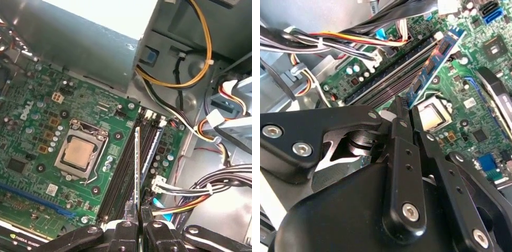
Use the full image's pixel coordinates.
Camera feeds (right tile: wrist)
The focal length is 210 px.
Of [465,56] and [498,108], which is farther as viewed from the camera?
[465,56]

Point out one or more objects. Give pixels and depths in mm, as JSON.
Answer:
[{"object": "ram", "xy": [437, 55], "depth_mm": 158}]

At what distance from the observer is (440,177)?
91 mm

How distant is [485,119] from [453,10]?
171mm

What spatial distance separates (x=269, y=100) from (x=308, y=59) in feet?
0.319

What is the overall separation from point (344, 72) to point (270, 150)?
20.6cm

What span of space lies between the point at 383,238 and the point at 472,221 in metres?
0.033

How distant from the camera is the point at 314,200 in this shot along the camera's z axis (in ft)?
0.206

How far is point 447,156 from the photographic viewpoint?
119mm

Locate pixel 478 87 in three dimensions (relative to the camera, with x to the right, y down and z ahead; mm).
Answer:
(106, -44, 236)

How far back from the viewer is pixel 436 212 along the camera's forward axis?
0.258ft

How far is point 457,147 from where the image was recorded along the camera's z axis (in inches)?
11.99

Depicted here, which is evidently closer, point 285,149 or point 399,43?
point 285,149

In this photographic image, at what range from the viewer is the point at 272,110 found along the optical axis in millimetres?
188

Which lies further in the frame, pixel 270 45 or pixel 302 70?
pixel 302 70

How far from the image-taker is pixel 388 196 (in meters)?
0.071

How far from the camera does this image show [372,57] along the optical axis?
21.6 centimetres

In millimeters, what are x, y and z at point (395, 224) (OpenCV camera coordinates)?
(3, 29, 62)
